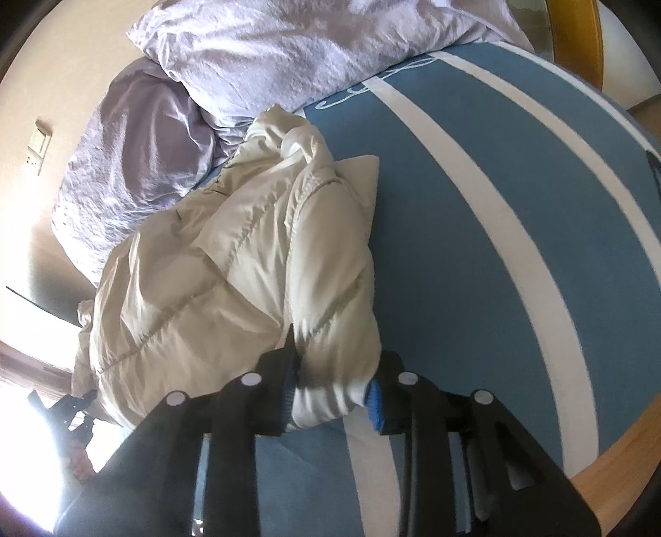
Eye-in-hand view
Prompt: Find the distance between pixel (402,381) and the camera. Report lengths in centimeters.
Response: 7.8

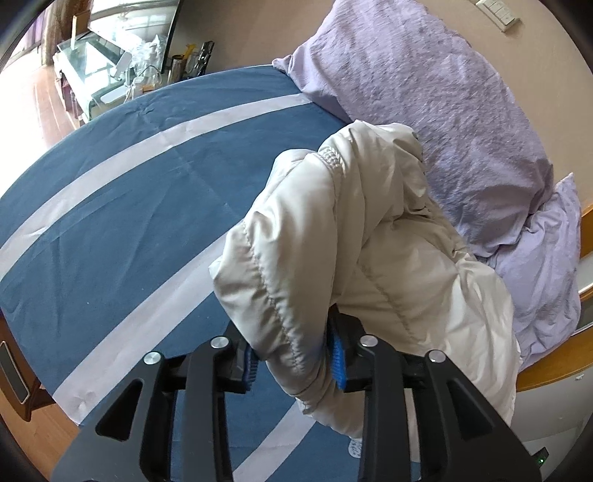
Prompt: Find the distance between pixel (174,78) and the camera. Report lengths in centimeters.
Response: 62.2

